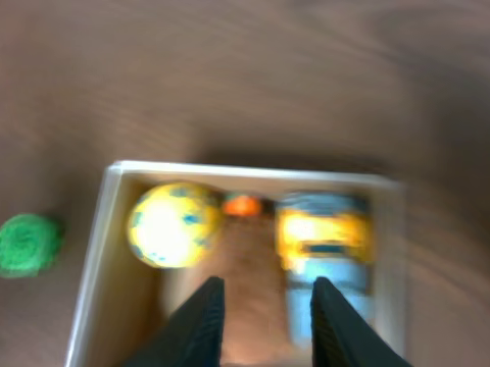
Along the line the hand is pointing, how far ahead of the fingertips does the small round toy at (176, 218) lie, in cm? Around 12.3 centimeters to go.
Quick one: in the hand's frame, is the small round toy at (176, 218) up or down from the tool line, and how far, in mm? You'd move 45 millimeters down.
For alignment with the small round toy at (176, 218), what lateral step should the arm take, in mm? It comes to 61 millimeters to the left.
